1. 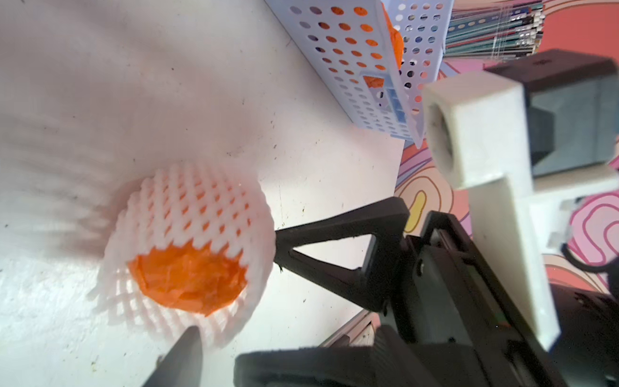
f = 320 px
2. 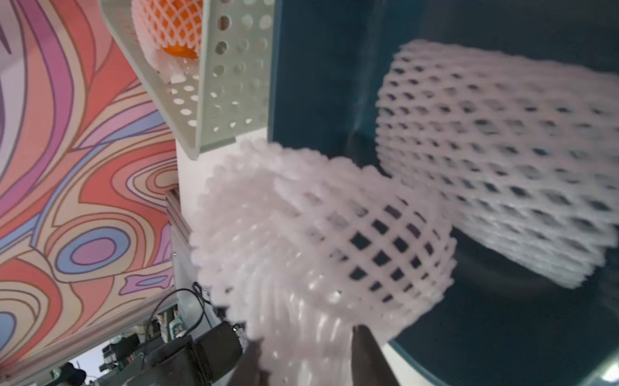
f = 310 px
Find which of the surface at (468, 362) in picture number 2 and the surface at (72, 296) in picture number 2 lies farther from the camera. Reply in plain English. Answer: My answer is the surface at (72, 296) in picture number 2.
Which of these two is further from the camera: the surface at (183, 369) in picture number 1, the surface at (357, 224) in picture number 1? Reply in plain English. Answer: I think the surface at (357, 224) in picture number 1.
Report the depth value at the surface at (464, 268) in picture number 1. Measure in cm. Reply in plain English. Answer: Roughly 15.2 cm from the viewpoint.
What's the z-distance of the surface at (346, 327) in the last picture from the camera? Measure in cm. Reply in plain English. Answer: It's 10.1 cm away.
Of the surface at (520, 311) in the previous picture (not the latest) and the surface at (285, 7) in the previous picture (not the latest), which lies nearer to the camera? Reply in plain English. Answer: The surface at (520, 311) in the previous picture (not the latest) sits closer.
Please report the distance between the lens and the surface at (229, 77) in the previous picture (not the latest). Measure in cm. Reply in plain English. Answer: Close to 18.8 cm.
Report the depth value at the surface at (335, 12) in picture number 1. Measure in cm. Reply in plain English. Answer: Around 18.8 cm.
